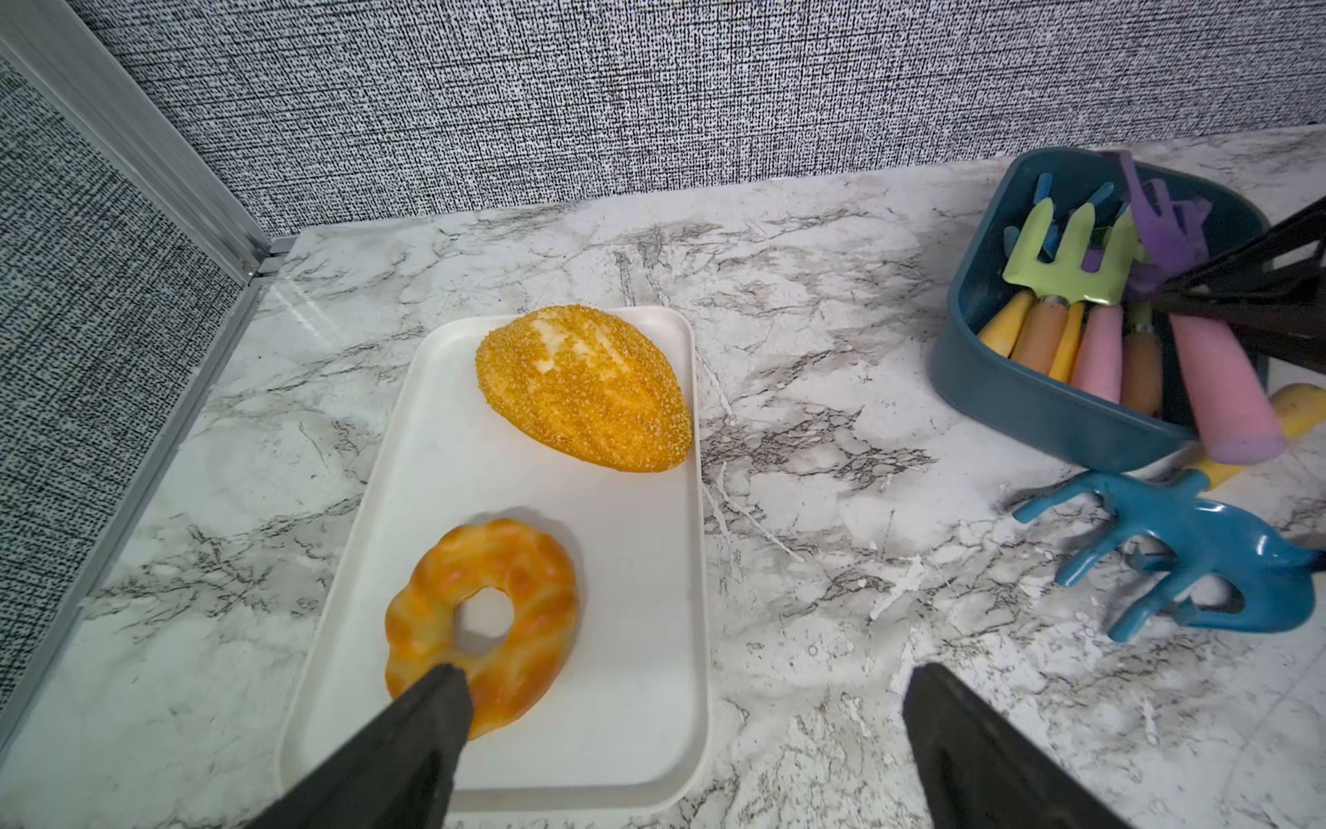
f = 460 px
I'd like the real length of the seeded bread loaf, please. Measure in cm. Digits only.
15.5

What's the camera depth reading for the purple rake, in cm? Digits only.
30.6

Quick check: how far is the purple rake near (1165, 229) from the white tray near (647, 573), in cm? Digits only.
39.8

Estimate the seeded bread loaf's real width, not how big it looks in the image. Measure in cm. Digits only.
8.9

